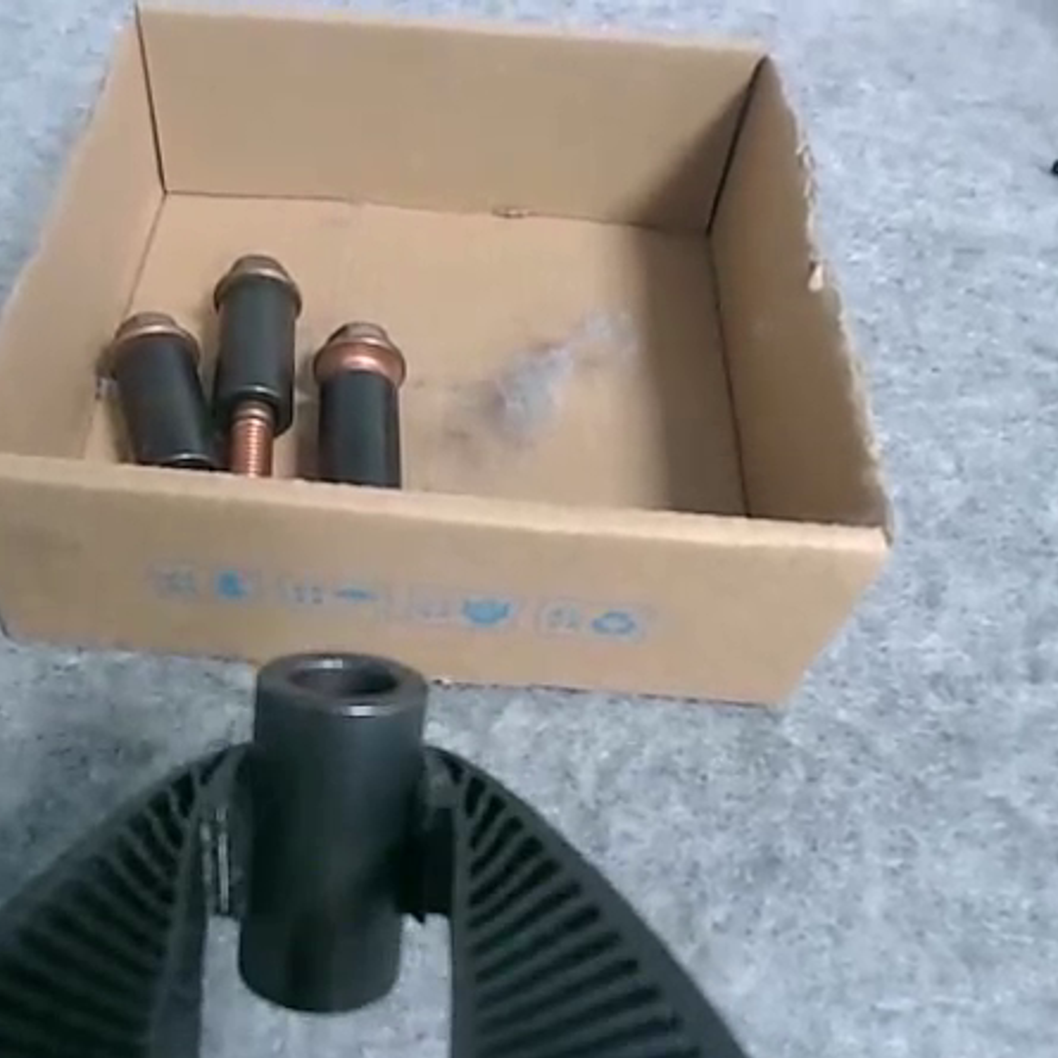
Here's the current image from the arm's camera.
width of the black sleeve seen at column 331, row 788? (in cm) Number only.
2.1
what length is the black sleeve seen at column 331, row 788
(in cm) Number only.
4.0
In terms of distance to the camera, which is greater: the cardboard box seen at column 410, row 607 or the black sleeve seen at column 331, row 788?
cardboard box
